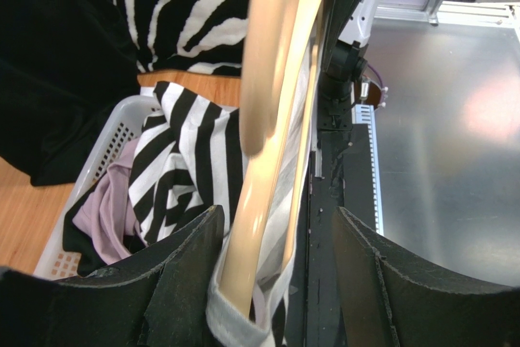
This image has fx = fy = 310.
Want to know: the white basket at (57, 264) or the lilac garment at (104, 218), nearer the gripper tips?
Answer:
the lilac garment
